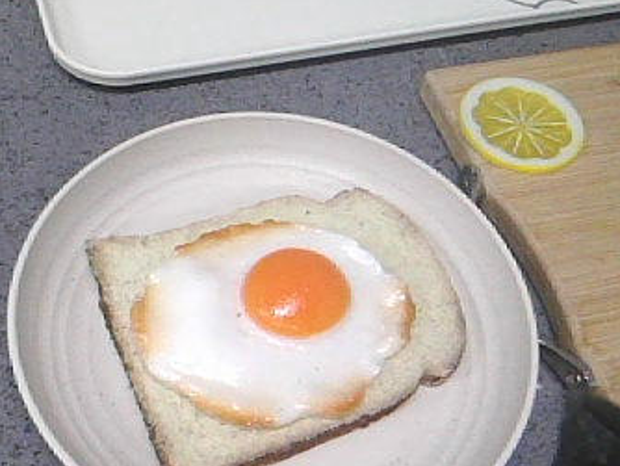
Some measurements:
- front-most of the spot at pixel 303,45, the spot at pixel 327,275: the spot at pixel 327,275
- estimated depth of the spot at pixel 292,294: 13.5 in
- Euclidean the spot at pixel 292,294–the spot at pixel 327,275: 0.6 in
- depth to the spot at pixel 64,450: 11.6 in
